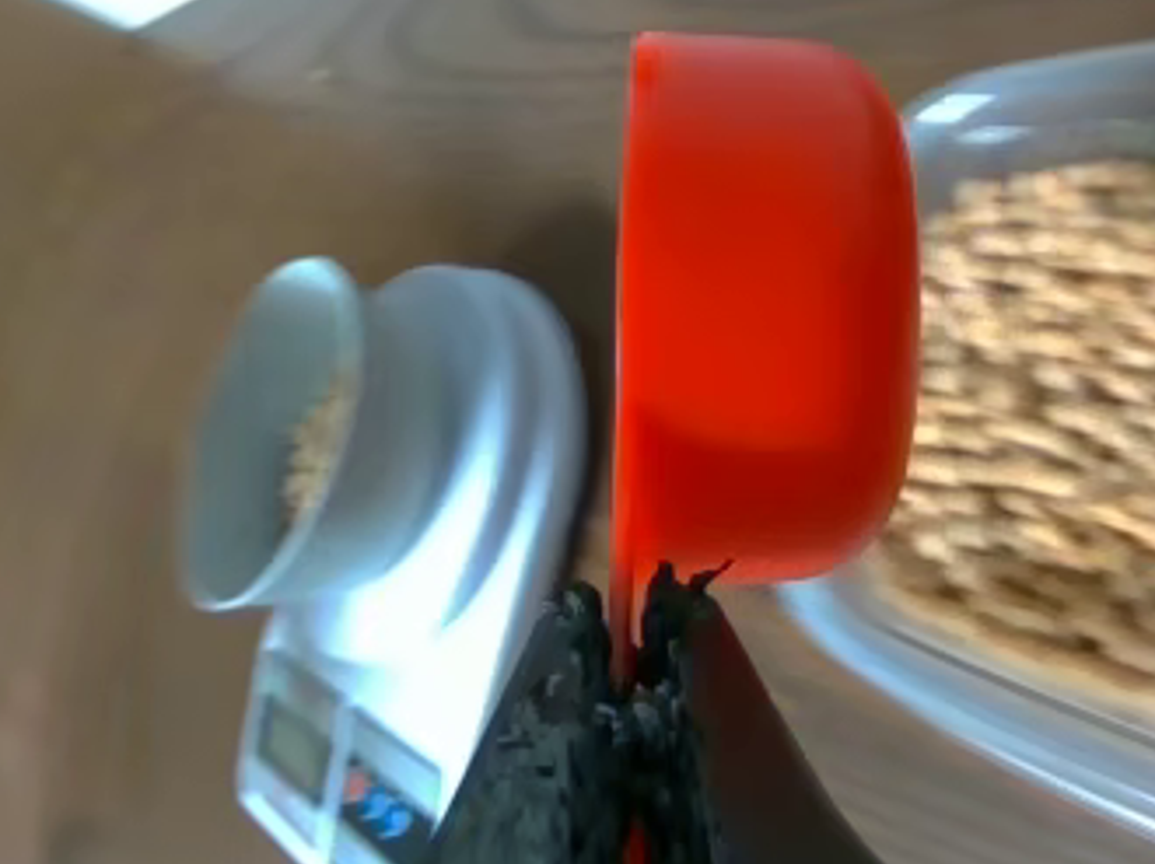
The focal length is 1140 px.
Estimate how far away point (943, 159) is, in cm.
22.4
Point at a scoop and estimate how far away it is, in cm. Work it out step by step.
Position in the image: (768, 239)
Edge pixels: (760, 582), (773, 40)
Size in pixels = √((773 − 760)² + (582 − 40)²) = 542 px
Real size ≈ 5.2 cm
Depth = focal length × real size / size in pixels = 1140 × 5.2 / 542 = 10.9 cm
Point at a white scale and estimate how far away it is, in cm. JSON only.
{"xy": [386, 659], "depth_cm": 38.0}
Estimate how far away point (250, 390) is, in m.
0.43
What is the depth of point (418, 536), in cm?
36.5
